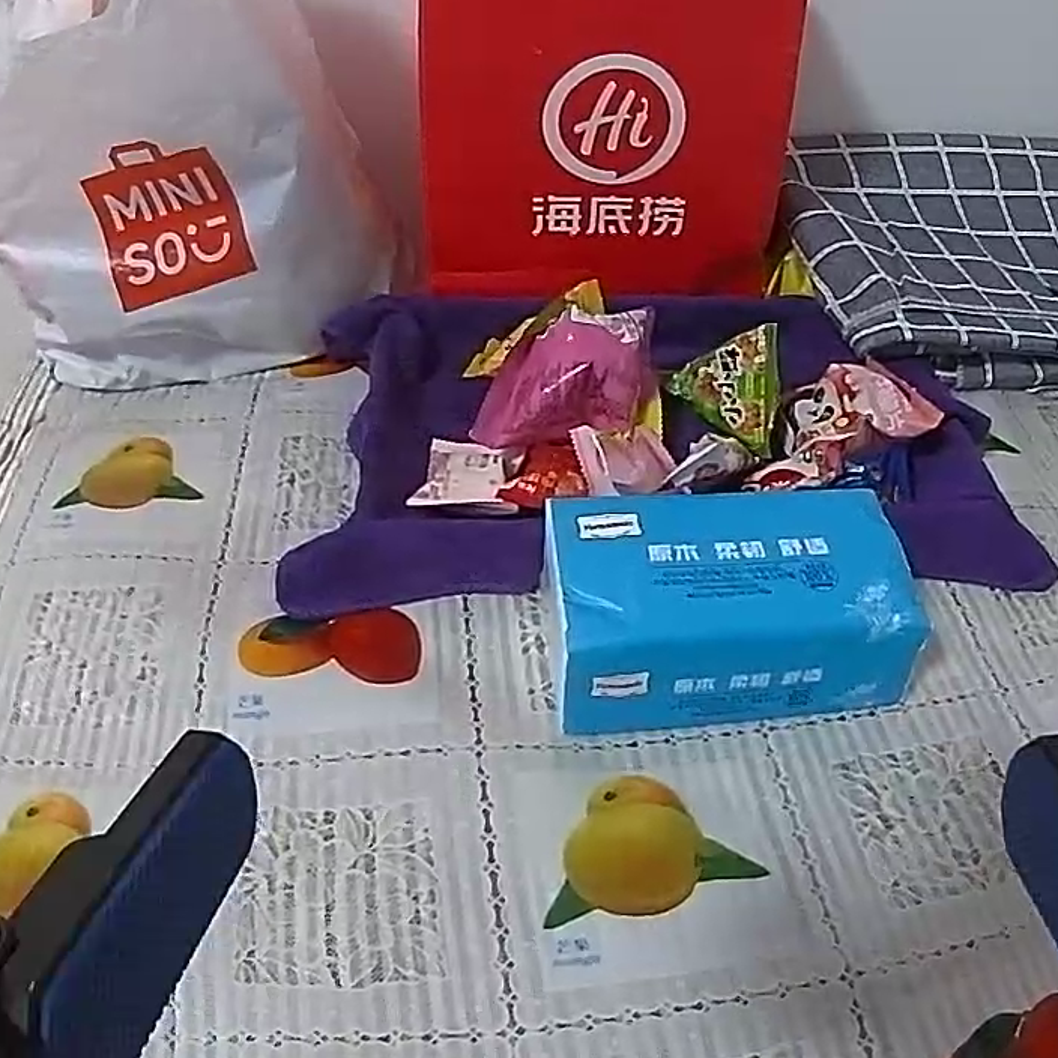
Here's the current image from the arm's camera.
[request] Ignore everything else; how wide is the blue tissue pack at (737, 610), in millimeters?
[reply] 103
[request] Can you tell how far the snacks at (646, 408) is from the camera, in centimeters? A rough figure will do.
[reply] 51
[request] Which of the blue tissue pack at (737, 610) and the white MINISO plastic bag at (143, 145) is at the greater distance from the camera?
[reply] white MINISO plastic bag
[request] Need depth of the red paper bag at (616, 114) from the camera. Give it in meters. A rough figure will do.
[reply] 0.51
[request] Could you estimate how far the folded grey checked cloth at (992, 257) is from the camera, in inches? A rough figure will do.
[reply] 25
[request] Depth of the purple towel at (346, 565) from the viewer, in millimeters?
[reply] 413
